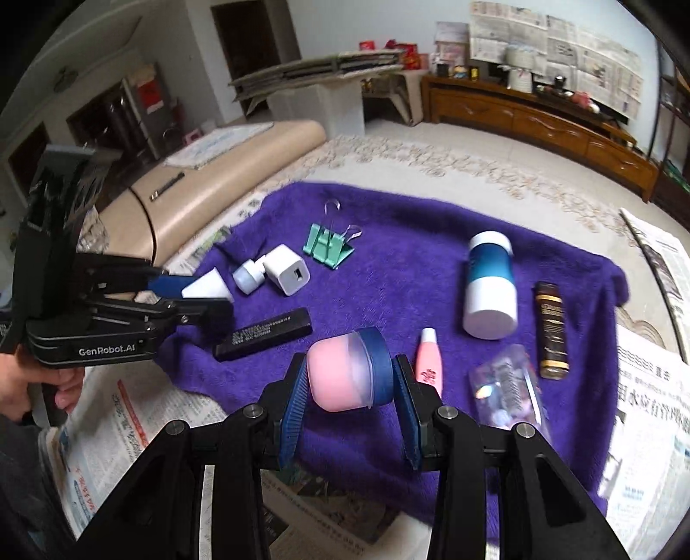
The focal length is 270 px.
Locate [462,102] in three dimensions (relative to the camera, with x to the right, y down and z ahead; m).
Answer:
(0.774, -1.327, 1.361)

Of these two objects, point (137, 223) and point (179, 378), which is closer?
point (179, 378)

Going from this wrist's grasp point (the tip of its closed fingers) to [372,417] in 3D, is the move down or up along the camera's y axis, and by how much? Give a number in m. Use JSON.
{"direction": "down", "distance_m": 0.037}

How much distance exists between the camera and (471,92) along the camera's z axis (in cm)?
127.1

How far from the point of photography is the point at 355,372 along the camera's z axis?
105 millimetres

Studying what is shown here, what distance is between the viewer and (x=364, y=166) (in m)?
0.36

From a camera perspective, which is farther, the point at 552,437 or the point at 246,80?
the point at 246,80

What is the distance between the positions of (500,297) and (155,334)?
0.641ft

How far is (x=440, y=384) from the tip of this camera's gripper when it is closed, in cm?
5.6

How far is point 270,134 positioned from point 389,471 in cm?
53.1

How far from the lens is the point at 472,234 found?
0.20 meters

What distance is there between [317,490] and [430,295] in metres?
0.16

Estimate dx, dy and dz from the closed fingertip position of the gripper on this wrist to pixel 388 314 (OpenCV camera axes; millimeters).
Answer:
(27, -22, 61)

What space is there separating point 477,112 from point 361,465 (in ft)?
6.63

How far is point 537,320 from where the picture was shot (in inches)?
6.34

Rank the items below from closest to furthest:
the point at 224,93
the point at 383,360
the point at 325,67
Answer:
1. the point at 383,360
2. the point at 325,67
3. the point at 224,93

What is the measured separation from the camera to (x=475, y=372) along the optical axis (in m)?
0.14

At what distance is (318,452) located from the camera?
0.11 metres

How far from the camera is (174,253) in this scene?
0.31m

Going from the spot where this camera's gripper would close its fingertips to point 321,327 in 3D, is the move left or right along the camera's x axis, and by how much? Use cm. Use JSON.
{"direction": "left", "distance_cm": 2.2}

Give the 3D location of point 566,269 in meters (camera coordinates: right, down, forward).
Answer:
(0.177, -0.021, 0.164)

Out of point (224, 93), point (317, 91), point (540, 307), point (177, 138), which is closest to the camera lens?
point (540, 307)

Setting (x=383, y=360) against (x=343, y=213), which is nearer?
(x=383, y=360)

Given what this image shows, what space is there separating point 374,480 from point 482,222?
0.656ft

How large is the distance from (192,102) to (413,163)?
13.174 ft

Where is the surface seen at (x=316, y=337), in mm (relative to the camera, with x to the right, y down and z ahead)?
(-24, 30, 188)

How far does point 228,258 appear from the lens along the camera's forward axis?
0.745ft
